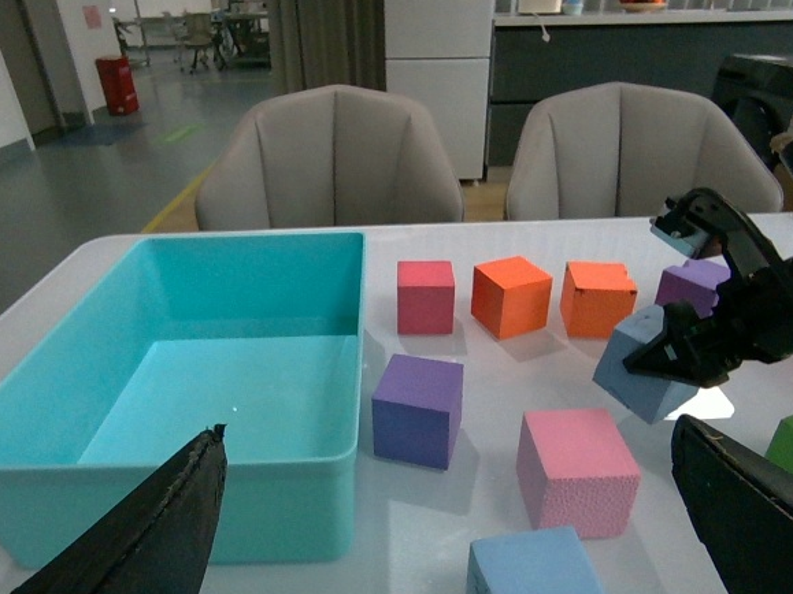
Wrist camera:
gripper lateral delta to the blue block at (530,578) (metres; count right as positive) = 0.065
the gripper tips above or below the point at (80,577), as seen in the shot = above
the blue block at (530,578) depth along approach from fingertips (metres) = 0.090
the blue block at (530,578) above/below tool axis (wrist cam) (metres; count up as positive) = -0.185
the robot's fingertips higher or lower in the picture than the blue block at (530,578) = higher
